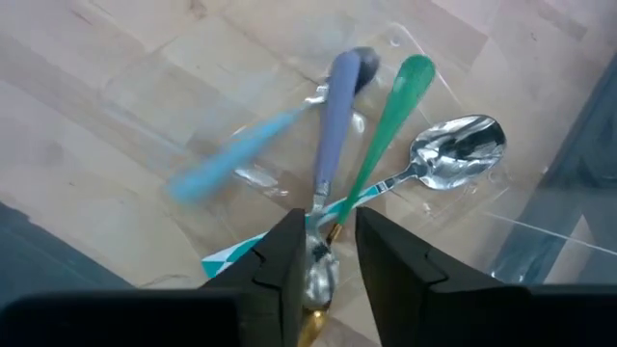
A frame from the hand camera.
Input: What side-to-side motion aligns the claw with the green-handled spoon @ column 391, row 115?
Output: For the fingers to line up with the green-handled spoon @ column 391, row 115, the hand should shift 0.049 m to the right.
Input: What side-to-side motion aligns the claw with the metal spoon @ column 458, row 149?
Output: For the fingers to line up with the metal spoon @ column 458, row 149, the hand should shift 0.093 m to the right.
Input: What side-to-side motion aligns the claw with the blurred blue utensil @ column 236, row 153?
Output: For the fingers to line up with the blurred blue utensil @ column 236, row 153, the hand should shift 0.061 m to the left.
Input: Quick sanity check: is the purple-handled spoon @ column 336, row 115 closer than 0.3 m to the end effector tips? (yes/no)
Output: Yes
